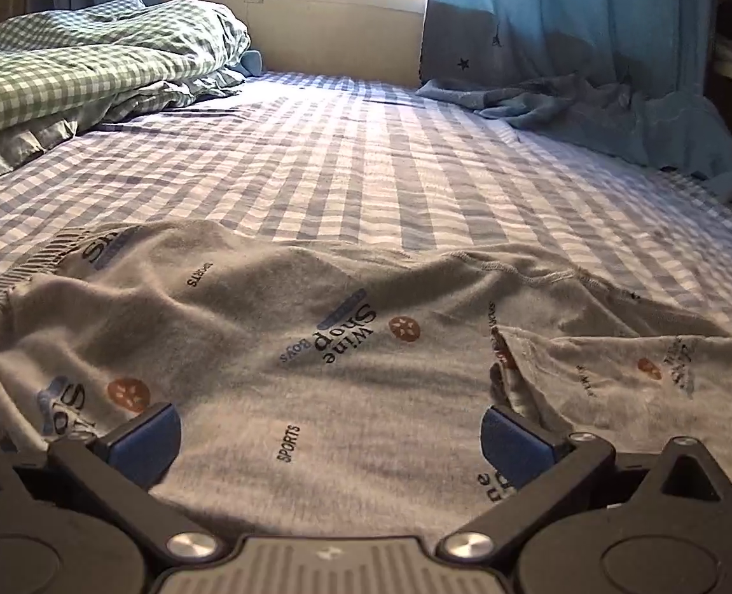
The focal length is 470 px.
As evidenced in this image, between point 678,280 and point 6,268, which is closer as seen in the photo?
point 6,268

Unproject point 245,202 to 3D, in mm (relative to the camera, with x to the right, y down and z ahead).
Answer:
(-101, -80, 386)

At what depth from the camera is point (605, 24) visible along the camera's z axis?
1.16 metres

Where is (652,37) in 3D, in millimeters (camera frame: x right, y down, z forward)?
(944, -830, 1147)

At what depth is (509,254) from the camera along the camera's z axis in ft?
1.01

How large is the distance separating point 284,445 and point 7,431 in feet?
0.33

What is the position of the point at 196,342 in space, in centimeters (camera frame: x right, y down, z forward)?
(-6.9, 1.9, 18.4)

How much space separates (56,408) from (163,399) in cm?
4.1

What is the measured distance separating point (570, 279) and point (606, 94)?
4.158 ft

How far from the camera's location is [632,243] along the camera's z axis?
457 millimetres

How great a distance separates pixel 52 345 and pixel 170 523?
12.9cm

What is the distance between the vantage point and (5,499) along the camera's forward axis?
5.6 cm

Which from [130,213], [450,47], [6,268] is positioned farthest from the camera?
[450,47]

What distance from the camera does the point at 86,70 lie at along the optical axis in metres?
0.50

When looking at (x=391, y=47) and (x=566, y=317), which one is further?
(x=391, y=47)

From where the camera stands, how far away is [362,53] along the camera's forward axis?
1264mm

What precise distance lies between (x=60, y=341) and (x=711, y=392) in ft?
1.11

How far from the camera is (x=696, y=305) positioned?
1.127ft

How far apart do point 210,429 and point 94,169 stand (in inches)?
15.33

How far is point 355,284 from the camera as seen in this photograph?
0.811 feet

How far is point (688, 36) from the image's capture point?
1046 millimetres

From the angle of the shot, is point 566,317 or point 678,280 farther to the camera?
point 678,280

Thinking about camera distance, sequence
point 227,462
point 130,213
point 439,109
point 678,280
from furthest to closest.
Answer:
point 439,109 → point 678,280 → point 130,213 → point 227,462
